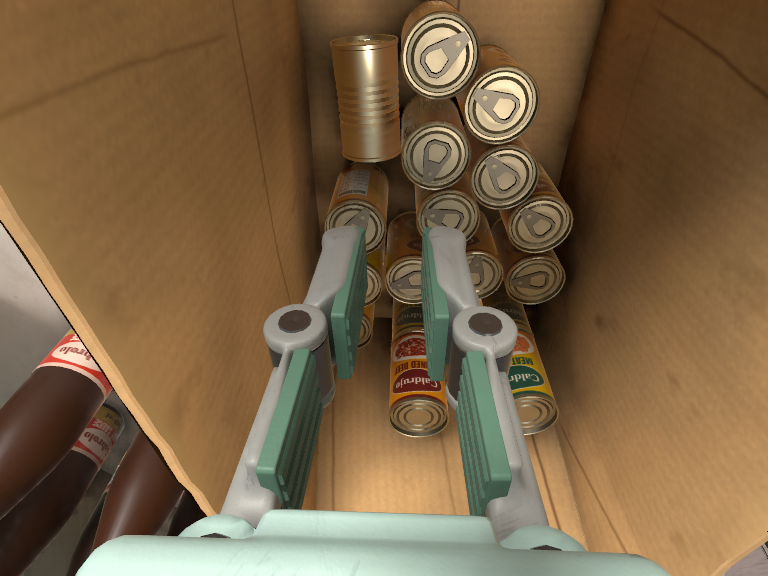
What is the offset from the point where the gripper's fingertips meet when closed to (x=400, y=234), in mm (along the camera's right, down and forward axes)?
(13, -51, 288)

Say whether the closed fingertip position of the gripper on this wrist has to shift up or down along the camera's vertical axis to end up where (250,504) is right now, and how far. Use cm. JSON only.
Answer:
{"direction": "down", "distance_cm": 3.9}

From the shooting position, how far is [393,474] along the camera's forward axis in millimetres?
398

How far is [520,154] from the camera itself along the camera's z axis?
32.9 centimetres

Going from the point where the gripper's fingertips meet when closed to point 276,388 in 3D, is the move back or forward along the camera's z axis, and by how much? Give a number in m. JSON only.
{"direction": "back", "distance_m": 0.047}

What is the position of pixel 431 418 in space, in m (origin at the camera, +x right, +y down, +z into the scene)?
(0.042, 0.115, 0.385)

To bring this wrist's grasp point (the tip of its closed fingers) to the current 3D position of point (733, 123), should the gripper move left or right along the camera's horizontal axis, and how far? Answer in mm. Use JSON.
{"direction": "right", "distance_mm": 178}

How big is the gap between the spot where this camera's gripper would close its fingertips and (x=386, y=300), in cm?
39.2

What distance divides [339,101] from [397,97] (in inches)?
1.86

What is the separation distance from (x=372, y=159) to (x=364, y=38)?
97 mm

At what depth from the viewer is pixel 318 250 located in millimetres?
466

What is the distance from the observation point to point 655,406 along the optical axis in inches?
11.48

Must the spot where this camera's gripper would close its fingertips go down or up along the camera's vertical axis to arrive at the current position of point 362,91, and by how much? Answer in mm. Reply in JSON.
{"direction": "up", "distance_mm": 150}

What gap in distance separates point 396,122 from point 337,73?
6.0 centimetres

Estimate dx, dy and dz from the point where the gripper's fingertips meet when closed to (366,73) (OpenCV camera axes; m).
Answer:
(-0.016, -0.160, 0.193)

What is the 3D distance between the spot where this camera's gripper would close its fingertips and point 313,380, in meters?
0.05

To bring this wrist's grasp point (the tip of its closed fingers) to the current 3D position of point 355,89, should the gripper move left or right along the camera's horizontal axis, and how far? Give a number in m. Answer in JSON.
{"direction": "left", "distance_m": 0.025}

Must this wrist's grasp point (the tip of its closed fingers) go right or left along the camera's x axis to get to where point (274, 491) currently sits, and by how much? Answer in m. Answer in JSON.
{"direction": "left", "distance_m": 0.022}

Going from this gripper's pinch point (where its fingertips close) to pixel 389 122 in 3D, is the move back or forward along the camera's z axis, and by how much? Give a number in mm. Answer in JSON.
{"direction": "forward", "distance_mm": 221}

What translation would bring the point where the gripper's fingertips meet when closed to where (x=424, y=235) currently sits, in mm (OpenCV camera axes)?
(10, -15, 2)
